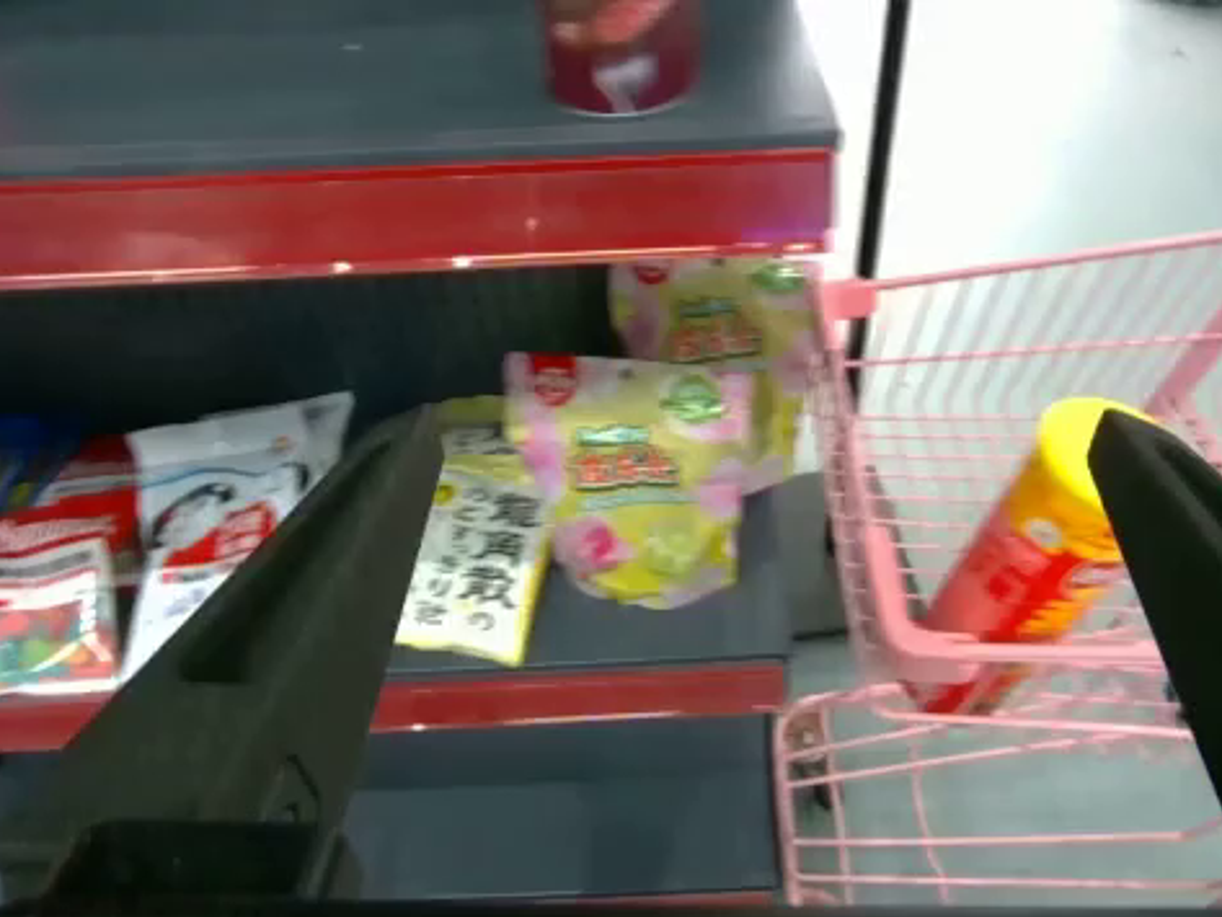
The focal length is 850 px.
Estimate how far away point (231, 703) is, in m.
0.074
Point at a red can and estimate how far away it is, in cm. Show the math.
Location: (623, 42)
Edge pixels: (548, 58), (696, 58)
Apparent size = 696 - 548 = 148 px
True size ~ 5.8 cm
Depth = focal length * true size / apparent size = 850 * 5.8 / 148 = 33.3 cm
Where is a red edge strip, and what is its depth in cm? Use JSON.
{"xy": [19, 724], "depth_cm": 64.9}
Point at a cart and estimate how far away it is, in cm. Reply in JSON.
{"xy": [1042, 804], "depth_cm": 106.2}
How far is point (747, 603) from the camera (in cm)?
67.5
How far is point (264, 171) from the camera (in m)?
0.332
